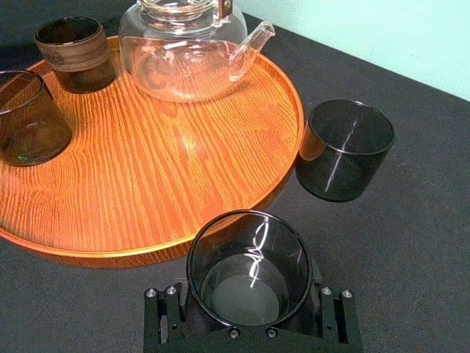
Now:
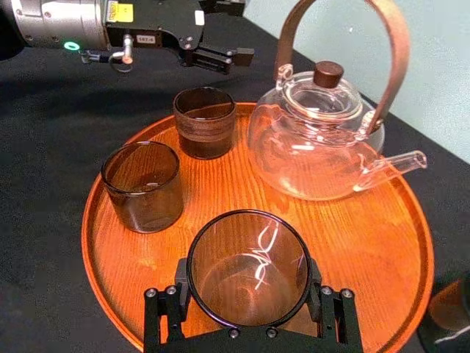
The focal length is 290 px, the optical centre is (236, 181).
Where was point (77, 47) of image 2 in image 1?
out of view
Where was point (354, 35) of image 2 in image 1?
out of view
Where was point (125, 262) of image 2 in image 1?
[15, 193]
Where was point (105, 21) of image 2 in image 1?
out of view
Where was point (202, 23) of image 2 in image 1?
out of view
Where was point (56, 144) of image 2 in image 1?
out of view
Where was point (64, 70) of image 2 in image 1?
out of view
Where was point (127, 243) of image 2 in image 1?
[15, 178]
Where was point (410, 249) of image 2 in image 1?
[288, 120]
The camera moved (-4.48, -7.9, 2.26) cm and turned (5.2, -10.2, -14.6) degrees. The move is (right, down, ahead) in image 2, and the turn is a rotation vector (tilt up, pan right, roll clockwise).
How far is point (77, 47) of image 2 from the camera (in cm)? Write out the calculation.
Same point in image 1: out of view, so can't triangulate
Estimated depth: about 29.5 cm
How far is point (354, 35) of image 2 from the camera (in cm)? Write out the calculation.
Same point in image 1: out of view, so can't triangulate
Estimated depth: about 46.4 cm
